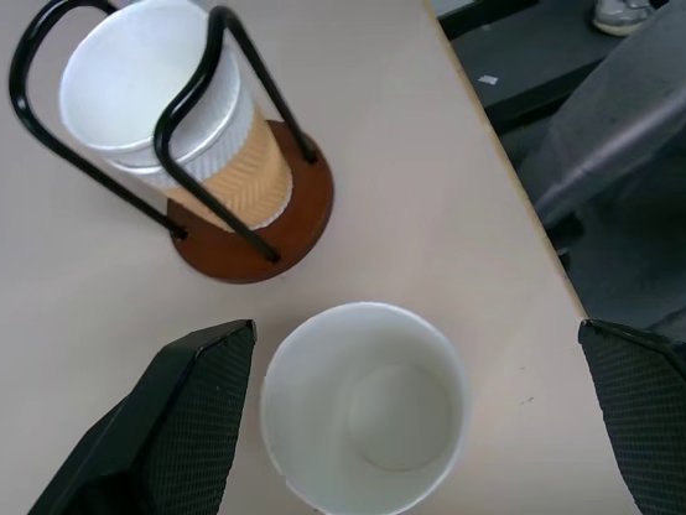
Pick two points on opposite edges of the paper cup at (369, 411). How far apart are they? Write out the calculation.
True size ≈ 7.2 cm
Edge pixels: (261, 411), (469, 411)
Apparent size = 469 - 261 = 208 px
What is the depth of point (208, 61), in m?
0.17
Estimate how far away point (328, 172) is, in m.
0.28
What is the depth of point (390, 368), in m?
0.25
